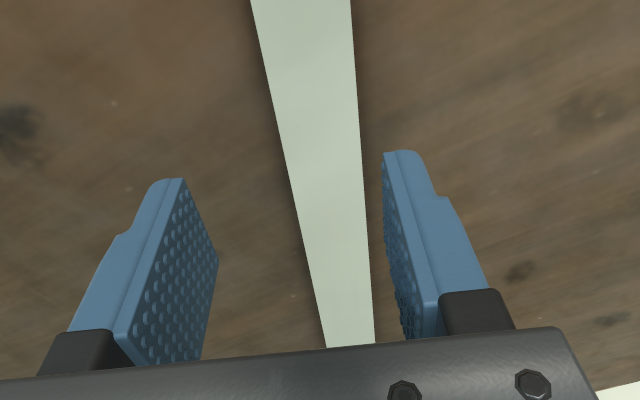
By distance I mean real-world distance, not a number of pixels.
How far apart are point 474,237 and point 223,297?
194mm

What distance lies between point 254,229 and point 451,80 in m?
0.152

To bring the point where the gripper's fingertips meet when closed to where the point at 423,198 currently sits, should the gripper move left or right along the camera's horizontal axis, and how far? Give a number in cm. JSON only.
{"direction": "right", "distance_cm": 3.3}

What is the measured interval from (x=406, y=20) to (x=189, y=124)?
0.404 ft

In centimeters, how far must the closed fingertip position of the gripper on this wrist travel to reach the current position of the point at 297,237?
15.5

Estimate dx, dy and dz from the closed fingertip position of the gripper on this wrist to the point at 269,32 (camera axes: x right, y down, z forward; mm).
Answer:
(-13, -75, 44)

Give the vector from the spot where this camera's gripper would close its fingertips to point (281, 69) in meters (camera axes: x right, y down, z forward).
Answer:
(-0.009, -0.062, 0.054)

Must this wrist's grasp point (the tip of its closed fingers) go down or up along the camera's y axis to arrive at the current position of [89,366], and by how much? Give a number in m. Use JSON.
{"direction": "down", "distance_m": 0.026}

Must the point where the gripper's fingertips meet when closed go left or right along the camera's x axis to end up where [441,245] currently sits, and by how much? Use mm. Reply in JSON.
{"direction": "right", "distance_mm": 34}

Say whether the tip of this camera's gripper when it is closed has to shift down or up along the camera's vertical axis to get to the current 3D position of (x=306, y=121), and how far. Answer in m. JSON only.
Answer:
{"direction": "up", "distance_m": 0.042}

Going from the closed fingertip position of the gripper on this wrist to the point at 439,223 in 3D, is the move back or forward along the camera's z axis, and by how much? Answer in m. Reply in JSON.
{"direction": "back", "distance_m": 0.039}

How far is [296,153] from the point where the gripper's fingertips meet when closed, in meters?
0.089

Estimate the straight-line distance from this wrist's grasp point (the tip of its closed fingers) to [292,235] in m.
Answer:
0.153

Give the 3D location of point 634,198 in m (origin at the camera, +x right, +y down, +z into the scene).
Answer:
(0.206, -0.001, 0.271)

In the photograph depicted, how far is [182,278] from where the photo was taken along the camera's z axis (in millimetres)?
111

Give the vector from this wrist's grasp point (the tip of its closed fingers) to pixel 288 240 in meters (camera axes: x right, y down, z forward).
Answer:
(-0.013, 0.024, 0.155)

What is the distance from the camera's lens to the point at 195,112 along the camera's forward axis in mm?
220

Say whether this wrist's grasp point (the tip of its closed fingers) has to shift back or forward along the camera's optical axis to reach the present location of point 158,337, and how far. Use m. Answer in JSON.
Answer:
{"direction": "back", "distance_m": 0.037}

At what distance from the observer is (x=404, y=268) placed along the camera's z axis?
0.306ft

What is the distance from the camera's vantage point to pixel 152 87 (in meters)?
0.210
